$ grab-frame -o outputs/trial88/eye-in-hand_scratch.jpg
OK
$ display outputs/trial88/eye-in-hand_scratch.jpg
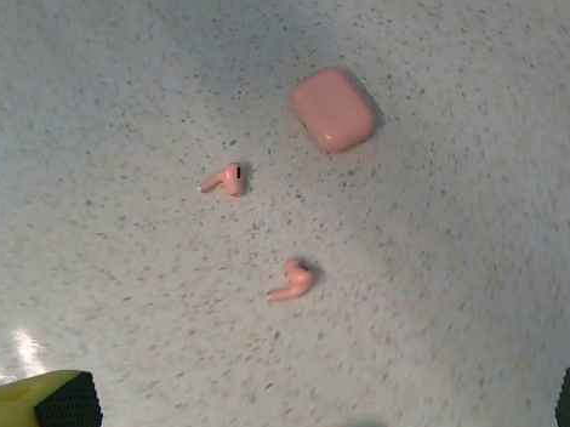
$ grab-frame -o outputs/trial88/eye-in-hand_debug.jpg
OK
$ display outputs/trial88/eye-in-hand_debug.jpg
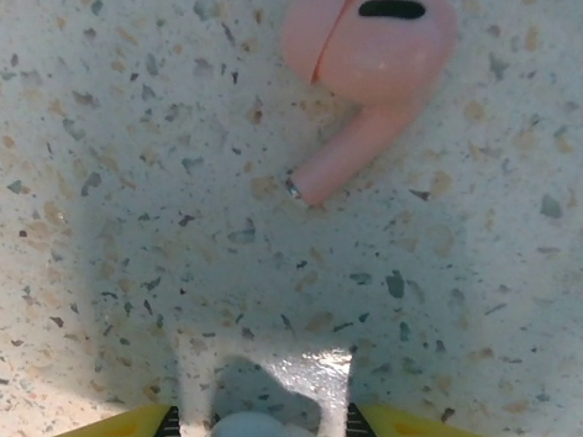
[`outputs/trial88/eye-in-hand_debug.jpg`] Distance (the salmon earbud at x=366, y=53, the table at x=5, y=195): 6.5 centimeters.
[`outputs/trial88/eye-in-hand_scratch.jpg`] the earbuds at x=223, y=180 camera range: 31.7 centimeters.
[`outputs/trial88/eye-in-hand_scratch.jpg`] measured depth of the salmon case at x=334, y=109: 31.8 centimeters.
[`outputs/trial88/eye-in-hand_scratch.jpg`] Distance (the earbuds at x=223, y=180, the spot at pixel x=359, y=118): 9.9 centimeters.
